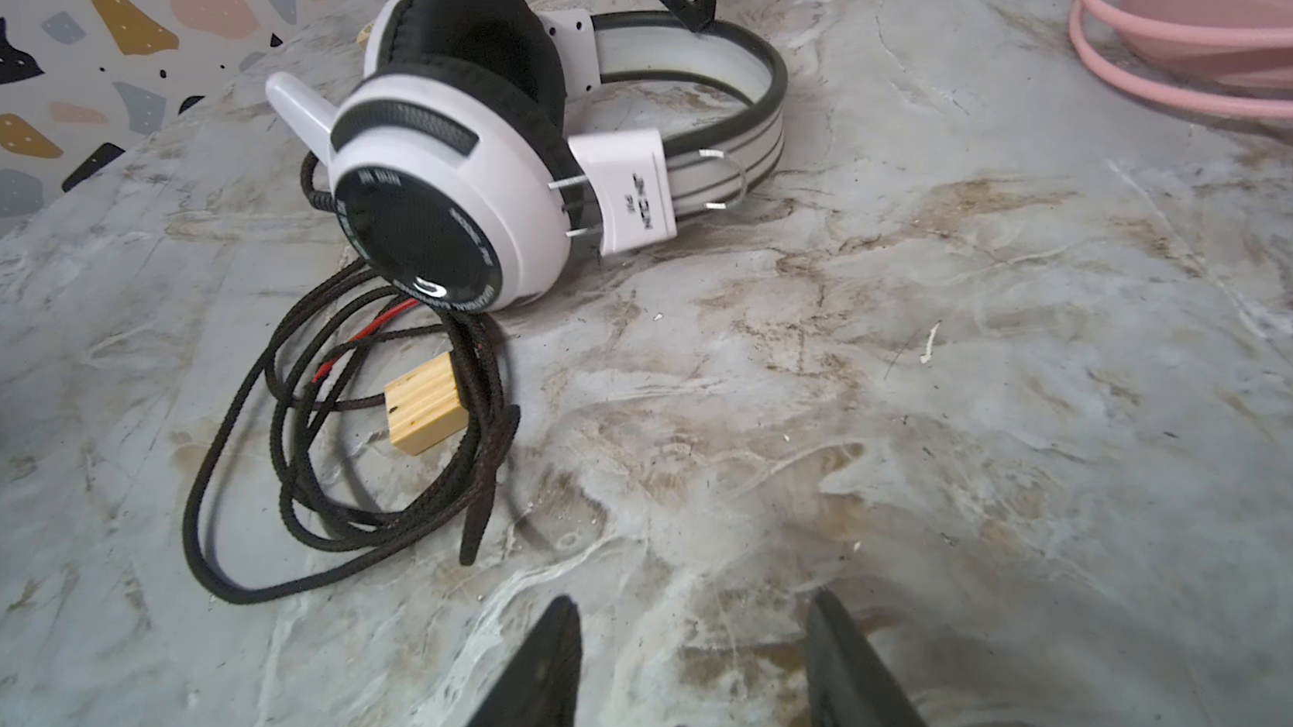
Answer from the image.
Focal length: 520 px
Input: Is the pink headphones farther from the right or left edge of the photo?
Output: left
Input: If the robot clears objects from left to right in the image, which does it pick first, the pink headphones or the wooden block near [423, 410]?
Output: the wooden block
